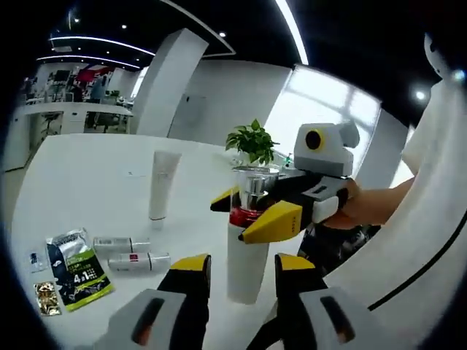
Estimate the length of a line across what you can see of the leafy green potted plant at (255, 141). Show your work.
Actual size ~ 27.8 cm
Endpoints: (239, 157), (267, 132)
Size in the image = sqrt((267 - 239)**2 + (157 - 132)**2) = 38 px
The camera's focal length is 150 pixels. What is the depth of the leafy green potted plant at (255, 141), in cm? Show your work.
Depth = focal length * actual size / size in the image = 150 * 27.8 / 38 = 109.7 cm
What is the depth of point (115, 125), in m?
2.35
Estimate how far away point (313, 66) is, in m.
1.92
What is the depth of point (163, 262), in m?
0.23
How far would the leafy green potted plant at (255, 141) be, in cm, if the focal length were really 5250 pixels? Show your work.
Depth = focal length * actual size / size in the image = 5250 * 27.8 / 38 = 3840.8 cm
